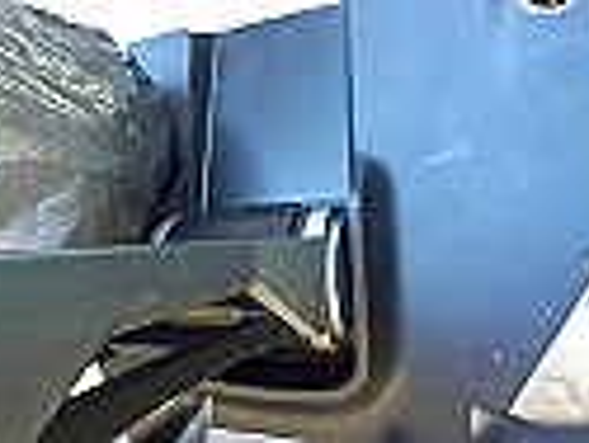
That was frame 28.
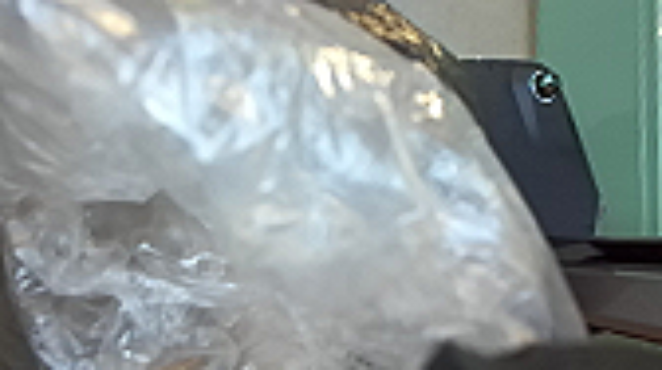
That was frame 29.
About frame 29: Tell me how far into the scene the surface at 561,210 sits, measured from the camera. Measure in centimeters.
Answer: about 56.8 cm
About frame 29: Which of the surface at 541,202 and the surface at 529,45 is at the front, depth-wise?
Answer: the surface at 541,202
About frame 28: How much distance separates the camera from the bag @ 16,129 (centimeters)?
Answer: about 30.4 cm
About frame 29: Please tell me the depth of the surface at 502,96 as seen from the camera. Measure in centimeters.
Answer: about 57.6 cm
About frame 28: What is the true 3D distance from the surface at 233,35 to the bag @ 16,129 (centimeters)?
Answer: about 30.5 cm
